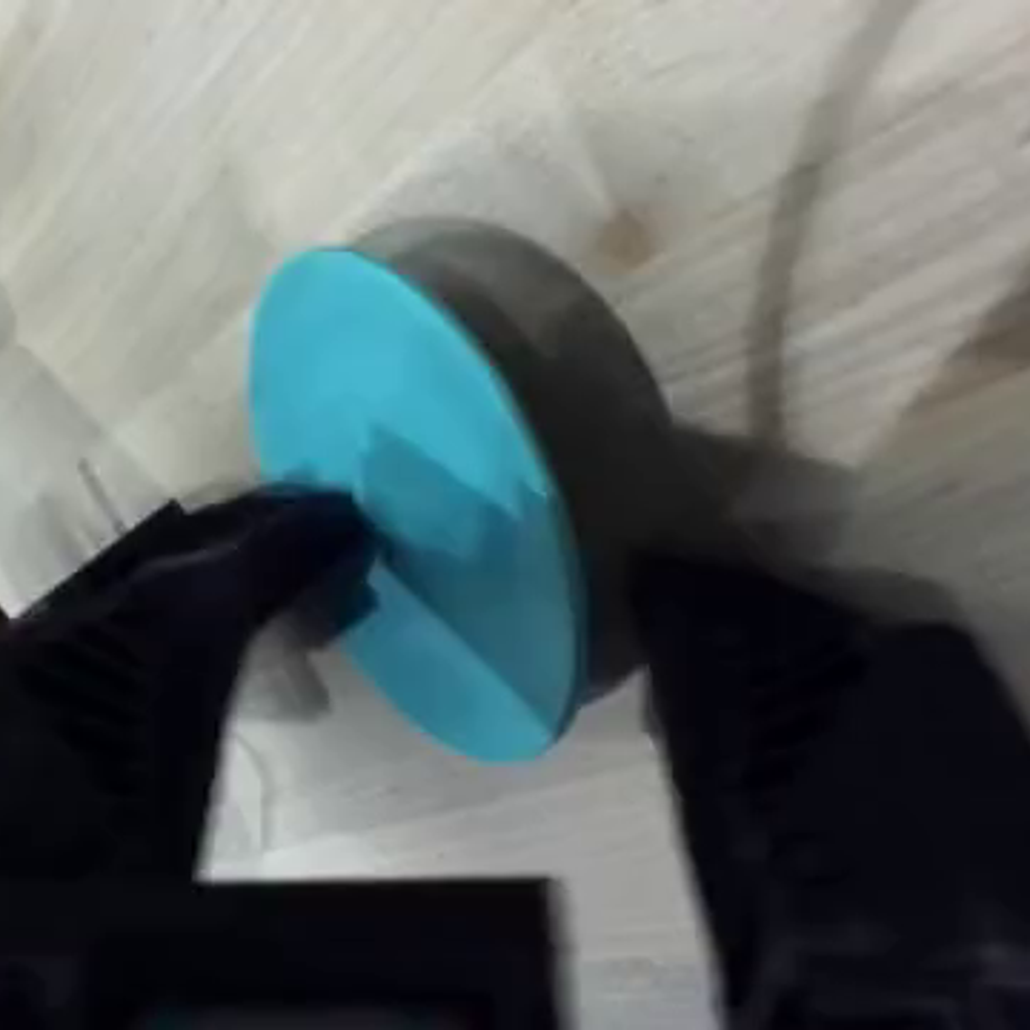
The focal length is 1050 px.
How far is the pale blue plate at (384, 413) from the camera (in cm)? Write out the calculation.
Actual size ≈ 11.0 cm
Edge pixels: (308, 251), (536, 754)
Size in the image = √((536 − 308)² + (754 − 251)²) = 552 px
Depth = focal length × actual size ÷ size in the image = 1050 × 11.0 ÷ 552 = 20.9 cm
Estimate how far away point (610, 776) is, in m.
0.23
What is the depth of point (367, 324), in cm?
20.5
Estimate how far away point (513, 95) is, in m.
0.20
